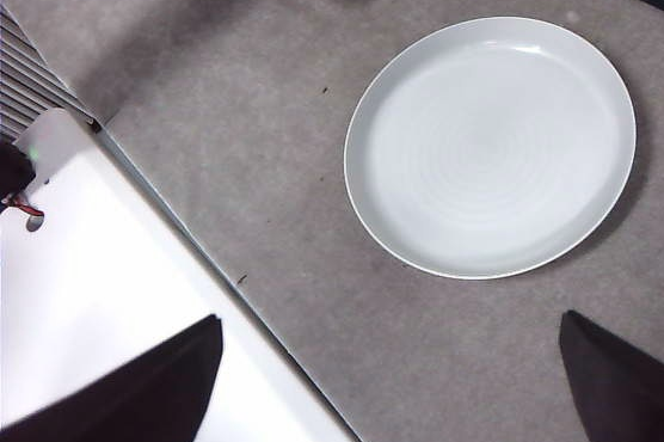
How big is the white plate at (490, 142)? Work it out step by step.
Real size ≈ 18.5 cm
Edge pixels: (345, 148), (634, 148)
Apparent size = 634 - 345 = 289 px
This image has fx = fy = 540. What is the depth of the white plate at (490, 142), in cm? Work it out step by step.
Depth = focal length * real size / apparent size = 540 * 18.5 / 289 = 34.6 cm
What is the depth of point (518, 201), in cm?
33.8
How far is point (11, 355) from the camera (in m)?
0.432
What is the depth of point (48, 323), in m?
0.431
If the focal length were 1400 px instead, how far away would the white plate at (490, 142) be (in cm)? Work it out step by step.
Depth = focal length * real size / apparent size = 1400 * 18.5 / 289 = 89.6 cm
